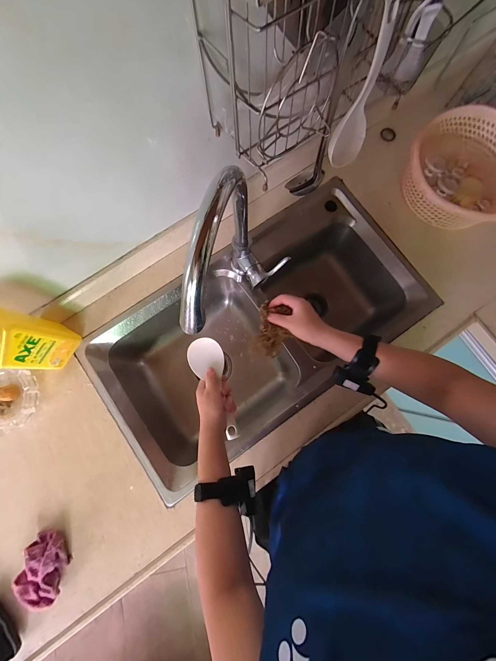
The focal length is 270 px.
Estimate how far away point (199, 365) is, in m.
0.50
